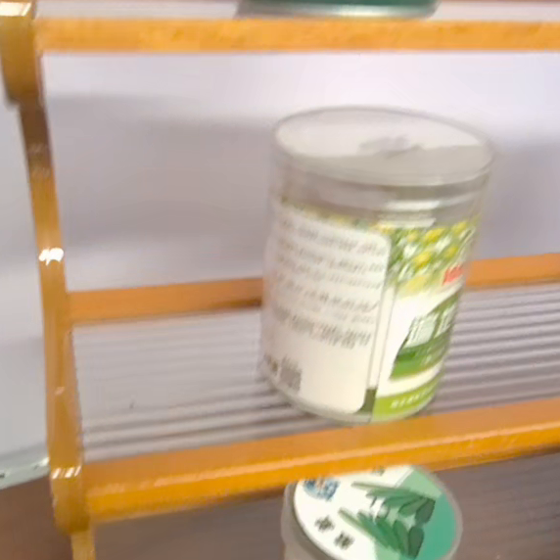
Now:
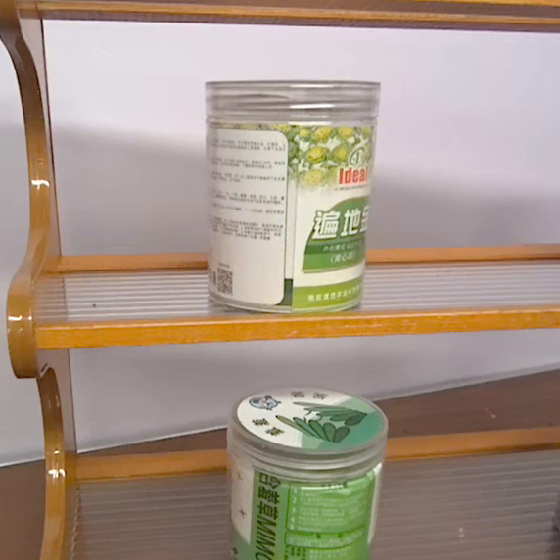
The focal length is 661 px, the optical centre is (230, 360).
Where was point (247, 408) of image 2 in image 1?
[303, 497]
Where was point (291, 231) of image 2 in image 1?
[381, 340]
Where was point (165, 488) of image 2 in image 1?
[190, 527]
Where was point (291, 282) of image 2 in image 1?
[374, 391]
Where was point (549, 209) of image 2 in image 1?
out of view
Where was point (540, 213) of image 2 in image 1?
out of view
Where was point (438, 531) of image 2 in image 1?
out of view
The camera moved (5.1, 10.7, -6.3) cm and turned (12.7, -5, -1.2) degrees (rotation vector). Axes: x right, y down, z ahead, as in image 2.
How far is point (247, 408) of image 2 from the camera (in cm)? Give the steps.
Same point in image 1: (303, 497)
Lens distortion: small, but non-square pixels can throw off triangulation
Depth by eye ≈ 34.7 cm
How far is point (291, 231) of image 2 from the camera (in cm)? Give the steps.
Same point in image 1: (381, 340)
Lens distortion: small, but non-square pixels can throw off triangulation
Depth by eye ≈ 30.8 cm
